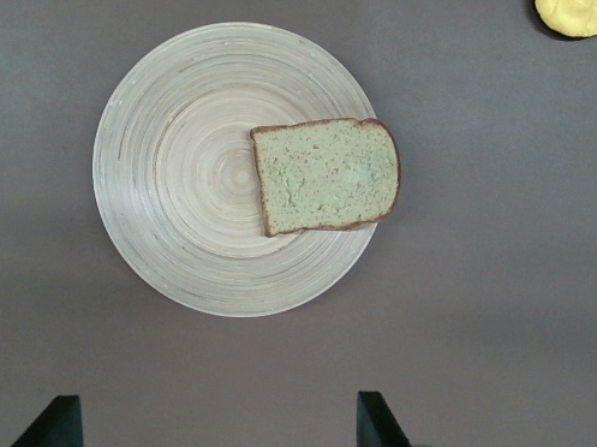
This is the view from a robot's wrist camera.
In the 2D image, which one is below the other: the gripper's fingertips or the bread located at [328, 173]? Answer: the gripper's fingertips
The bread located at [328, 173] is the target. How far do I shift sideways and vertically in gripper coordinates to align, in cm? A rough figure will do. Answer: right 9; up 9
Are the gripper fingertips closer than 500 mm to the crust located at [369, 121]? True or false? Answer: true
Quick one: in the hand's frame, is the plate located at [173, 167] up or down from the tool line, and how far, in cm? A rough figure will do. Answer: up 10
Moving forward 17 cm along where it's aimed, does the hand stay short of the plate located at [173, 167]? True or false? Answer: true
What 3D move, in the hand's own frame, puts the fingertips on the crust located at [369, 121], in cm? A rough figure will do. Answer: right 12; up 14; forward 30
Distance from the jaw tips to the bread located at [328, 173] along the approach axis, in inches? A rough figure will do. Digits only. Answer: 12
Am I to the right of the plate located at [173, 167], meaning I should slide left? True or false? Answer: true
